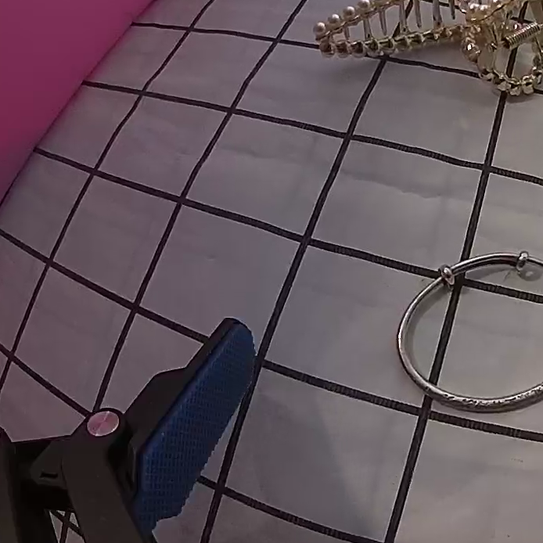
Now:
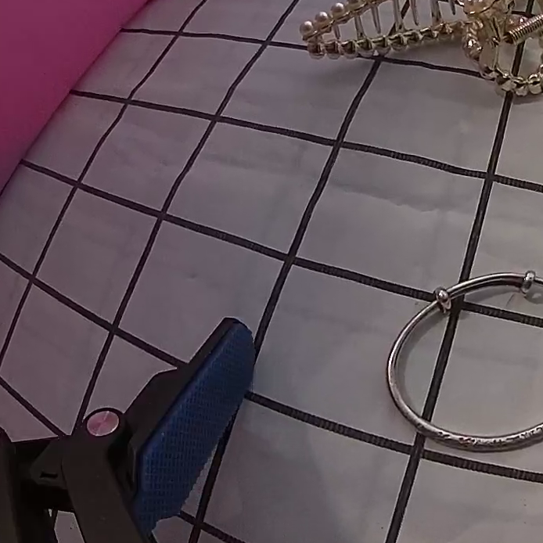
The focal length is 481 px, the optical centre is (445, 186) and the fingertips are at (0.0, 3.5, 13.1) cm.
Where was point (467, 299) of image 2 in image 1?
[468, 276]
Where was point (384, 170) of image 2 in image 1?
[390, 161]
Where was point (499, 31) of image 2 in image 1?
[497, 37]
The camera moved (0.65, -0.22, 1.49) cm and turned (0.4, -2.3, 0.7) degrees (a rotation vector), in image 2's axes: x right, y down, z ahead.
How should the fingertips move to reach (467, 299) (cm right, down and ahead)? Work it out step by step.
Same point in image 1: (468, 276)
Lens distortion: small
With the camera's turn undone = (468, 276) rotated by (-0.4, 2.3, -0.7) degrees = (489, 279)
Parallax in x = 489 - 467 = 22 px
Pixels from centre = 489 - 445 = 44 px
Depth = (focal length * move right - pixels from centre * move ahead) / parallax = (481 * 0.65 - 44 * 1.49) / 22 = (312.65 - 65.56) / 22 = 247.09 / 22 = 11.2 cm
Right of the camera = (x - centre x) * depth / focal length = (467 - 445) * 11.2 / 481 = 0.5 cm
Down from the camera = (y - centre y) * depth / focal length = (299 - 186) * 11.2 / 481 = 2.6 cm
From the fingertips = (right, down, depth) - fingertips = (0.5, 2.6, 11.2) - (0.0, 3.5, 13.1) = (0.5, -0.9, -1.9) cm
Would closing now pinch that exact spot? maybe
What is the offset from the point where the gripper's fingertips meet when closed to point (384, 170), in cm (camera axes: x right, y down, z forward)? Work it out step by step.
Same point in image 1: (390, 161)
Lens distortion: small
With the camera's turn undone = (390, 161) rotated by (-0.4, 2.3, -0.7) degrees = (409, 165)
Parallax in x = 409 - 384 = 25 px
Pixels from centre = 409 - 445 = -36 px
Depth = (focal length * move right - pixels from centre * move ahead) / parallax = (481 * 0.65 - (-36) * 1.49) / 25 = (312.65 - (-53.64)) / 25 = 366.29 / 25 = 14.7 cm
Right of the camera = (x - centre x) * depth / focal length = (384 - 445) * 14.7 / 481 = -1.9 cm
Down from the camera = (y - centre y) * depth / focal length = (170 - 186) * 14.7 / 481 = -0.5 cm
From the fingertips = (right, down, depth) - fingertips = (-1.9, -0.5, 14.7) - (0.0, 3.5, 13.1) = (-1.9, -4.0, 1.6) cm
Would closing now pinch that exact spot? no
